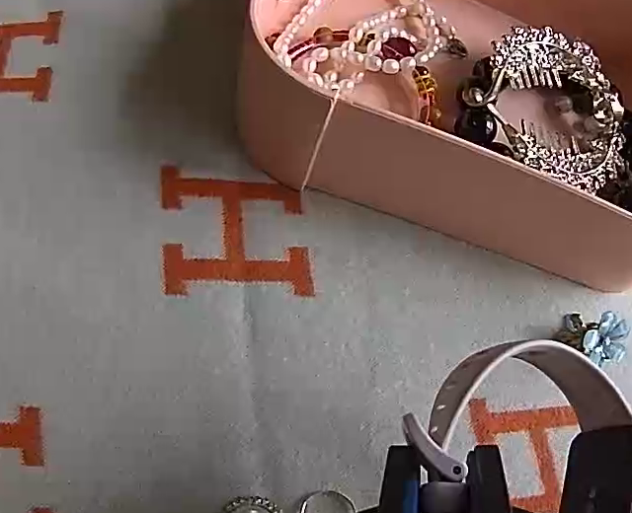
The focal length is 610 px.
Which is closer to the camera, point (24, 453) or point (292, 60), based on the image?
point (24, 453)

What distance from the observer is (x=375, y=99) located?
21.5cm

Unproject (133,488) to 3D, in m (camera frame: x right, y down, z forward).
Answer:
(-0.052, 0.061, 0.152)

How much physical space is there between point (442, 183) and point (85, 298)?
0.112 m

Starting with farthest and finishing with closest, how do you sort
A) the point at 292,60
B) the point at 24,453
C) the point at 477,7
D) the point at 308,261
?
the point at 477,7 → the point at 292,60 → the point at 308,261 → the point at 24,453

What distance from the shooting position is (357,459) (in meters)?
0.167

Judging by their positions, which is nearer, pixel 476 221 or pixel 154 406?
pixel 154 406

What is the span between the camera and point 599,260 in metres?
0.189

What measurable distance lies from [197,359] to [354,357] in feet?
0.152

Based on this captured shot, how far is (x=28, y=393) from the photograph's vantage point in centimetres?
15.7

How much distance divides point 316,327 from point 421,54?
108mm

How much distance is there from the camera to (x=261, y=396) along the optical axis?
6.66 inches

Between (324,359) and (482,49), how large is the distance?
0.150m

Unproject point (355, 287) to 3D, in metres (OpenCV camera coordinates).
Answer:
(0.012, 0.010, 0.188)

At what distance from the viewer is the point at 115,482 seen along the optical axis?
0.152 metres

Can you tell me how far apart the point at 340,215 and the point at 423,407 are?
6.7cm

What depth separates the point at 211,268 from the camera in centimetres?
18.2

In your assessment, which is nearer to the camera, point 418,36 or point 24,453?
point 24,453

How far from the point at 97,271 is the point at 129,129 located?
0.051 m

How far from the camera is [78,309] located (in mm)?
169

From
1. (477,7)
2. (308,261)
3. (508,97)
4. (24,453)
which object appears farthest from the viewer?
(477,7)

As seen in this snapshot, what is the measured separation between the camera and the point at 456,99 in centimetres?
22.1

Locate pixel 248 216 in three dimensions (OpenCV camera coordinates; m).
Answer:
(-0.022, -0.013, 0.191)
